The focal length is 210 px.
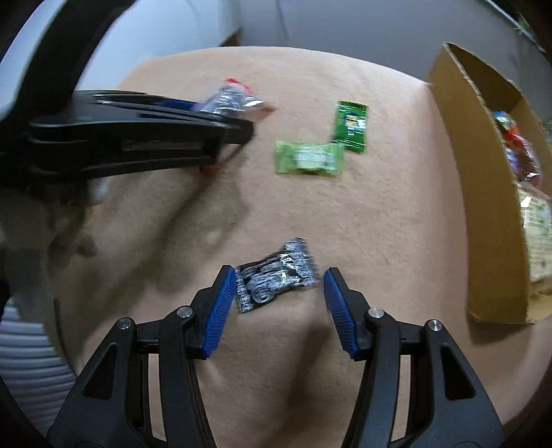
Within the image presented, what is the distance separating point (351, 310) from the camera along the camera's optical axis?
78mm

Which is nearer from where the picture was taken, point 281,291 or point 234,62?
point 281,291

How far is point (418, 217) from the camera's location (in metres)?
0.12

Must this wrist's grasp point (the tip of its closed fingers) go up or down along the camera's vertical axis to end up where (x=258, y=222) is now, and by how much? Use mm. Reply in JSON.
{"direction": "up", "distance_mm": 33}

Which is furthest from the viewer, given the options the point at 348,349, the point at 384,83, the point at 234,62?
the point at 234,62

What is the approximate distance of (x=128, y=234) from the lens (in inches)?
5.36

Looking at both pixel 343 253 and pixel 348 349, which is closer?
pixel 348 349

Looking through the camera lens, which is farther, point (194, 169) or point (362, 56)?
point (362, 56)

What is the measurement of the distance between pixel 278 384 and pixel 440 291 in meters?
0.12

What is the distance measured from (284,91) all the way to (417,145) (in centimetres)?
12.1

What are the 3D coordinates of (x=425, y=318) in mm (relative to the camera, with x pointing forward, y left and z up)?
(102, -96, -66)

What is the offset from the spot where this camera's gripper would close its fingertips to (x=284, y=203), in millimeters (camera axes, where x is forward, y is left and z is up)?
(4, -3, 45)

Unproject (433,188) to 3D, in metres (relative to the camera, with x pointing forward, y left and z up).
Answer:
(0.126, -0.115, 0.021)

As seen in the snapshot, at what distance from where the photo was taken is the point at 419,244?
117 mm

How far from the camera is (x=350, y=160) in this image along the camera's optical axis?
138mm

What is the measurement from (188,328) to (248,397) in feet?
0.26

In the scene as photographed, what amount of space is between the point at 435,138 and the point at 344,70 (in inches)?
4.30

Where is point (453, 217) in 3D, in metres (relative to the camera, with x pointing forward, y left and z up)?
(0.118, -0.131, 0.000)

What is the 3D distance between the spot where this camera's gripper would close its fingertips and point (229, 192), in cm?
6.3

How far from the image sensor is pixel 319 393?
96mm

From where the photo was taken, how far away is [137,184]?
0.15 meters

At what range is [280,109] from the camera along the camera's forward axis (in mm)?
156

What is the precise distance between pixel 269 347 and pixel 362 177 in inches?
4.83

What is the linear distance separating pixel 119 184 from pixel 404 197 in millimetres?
231

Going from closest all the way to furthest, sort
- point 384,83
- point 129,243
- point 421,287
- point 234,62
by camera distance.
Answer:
point 421,287 < point 129,243 < point 384,83 < point 234,62

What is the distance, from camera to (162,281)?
0.12 metres

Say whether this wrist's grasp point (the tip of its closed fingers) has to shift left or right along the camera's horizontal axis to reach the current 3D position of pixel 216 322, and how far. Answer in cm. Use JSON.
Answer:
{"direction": "left", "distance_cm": 2.6}
